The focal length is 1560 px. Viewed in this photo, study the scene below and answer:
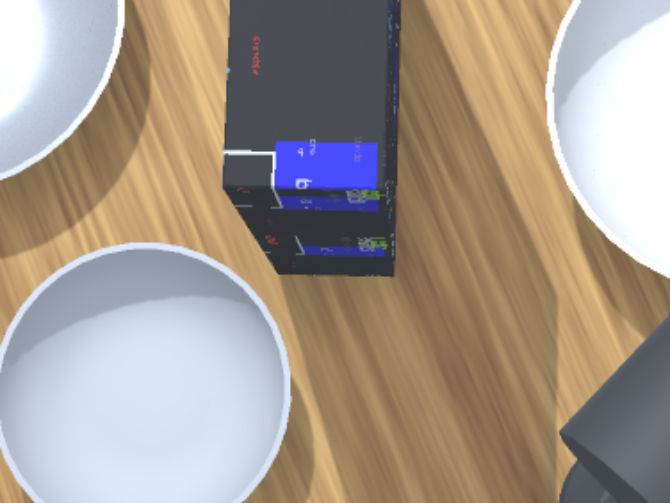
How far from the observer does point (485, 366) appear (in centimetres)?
74.0

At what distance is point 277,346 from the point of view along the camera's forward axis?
71.4 cm

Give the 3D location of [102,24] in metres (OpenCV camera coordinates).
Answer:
(-0.112, -0.109, 0.753)

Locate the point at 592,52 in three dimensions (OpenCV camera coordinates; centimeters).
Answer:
(12.2, -9.4, 74.0)

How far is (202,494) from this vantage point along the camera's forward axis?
723mm

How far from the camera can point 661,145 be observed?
2.451 ft

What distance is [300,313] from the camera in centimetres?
74.8

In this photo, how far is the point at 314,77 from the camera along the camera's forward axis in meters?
0.54

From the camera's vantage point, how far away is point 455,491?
731 millimetres

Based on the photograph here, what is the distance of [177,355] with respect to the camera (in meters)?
0.74

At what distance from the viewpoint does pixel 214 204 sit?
75.8 centimetres

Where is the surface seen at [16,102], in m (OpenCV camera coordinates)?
(-0.155, -0.073, 0.767)
